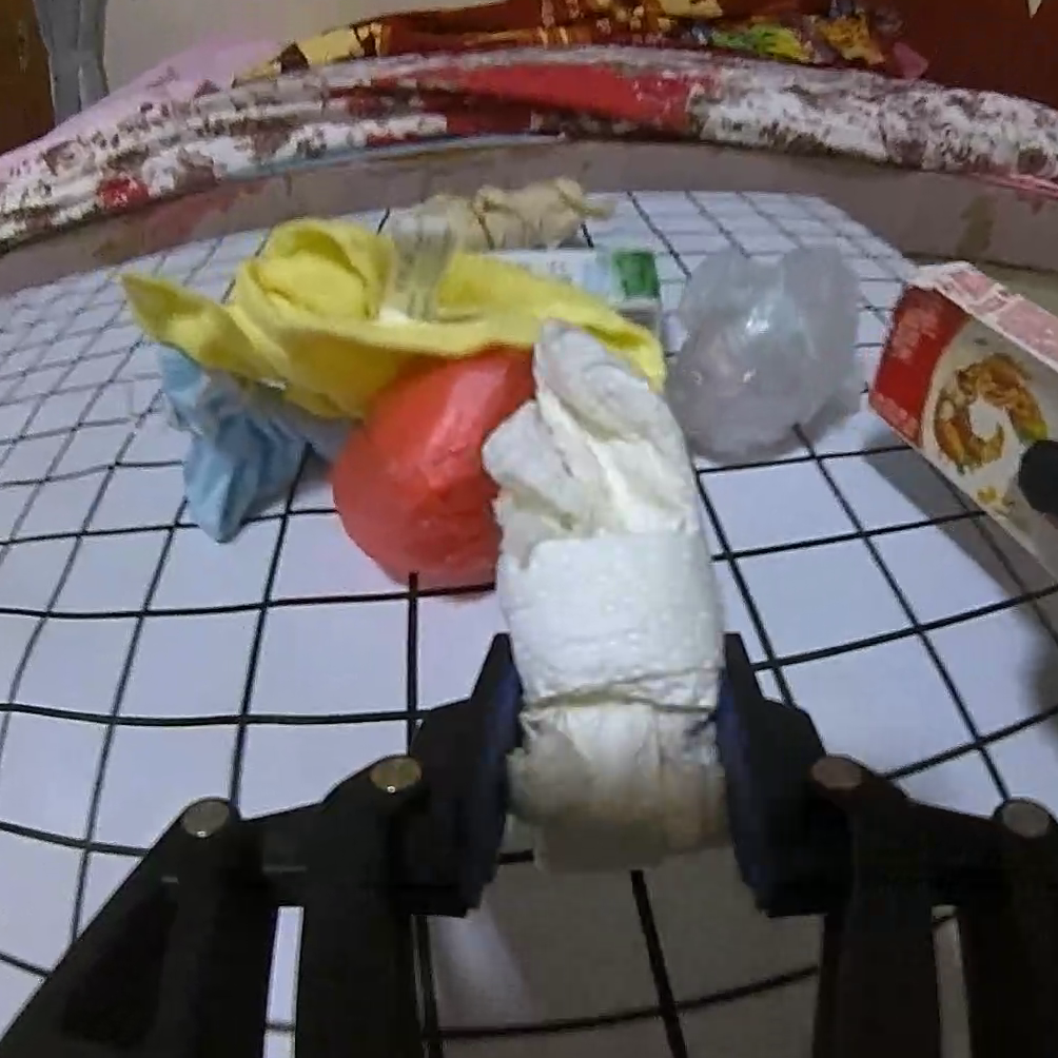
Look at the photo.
Does the white paper wad at [601, 548] fail to be farther from the lens than the blue scrap at [231, 465]?
(A) yes
(B) no
-> (A) yes
In a per-half count of items, which half's total, right or left, does the blue scrap at [231, 465] add to?
(A) right
(B) left
-> (B) left
